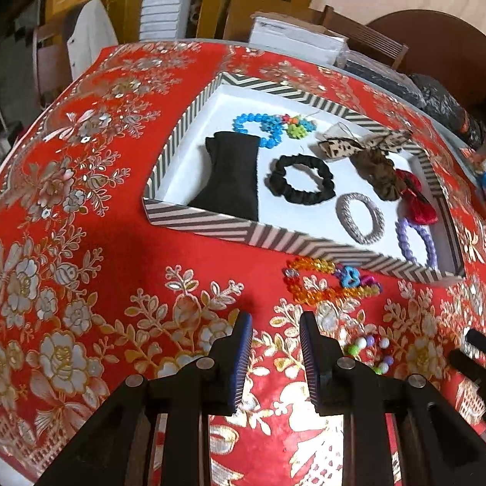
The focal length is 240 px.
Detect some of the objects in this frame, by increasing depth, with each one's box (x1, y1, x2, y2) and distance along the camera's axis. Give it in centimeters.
1. black folded cloth: [188, 131, 260, 222]; 16.4 cm
2. colorful beaded bracelet: [344, 334, 394, 375]; 18.1 cm
3. orange beaded bracelet: [283, 257, 381, 306]; 18.4 cm
4. black scrunchie: [268, 155, 336, 205]; 20.8 cm
5. leopard print bow: [318, 130, 412, 159]; 23.7 cm
6. blue beaded bracelet: [233, 114, 283, 149]; 24.4 cm
7. purple beaded bracelet: [397, 218, 438, 268]; 24.4 cm
8. red velvet bow: [396, 169, 438, 225]; 24.7 cm
9. brown scrunchie: [350, 149, 407, 201]; 25.4 cm

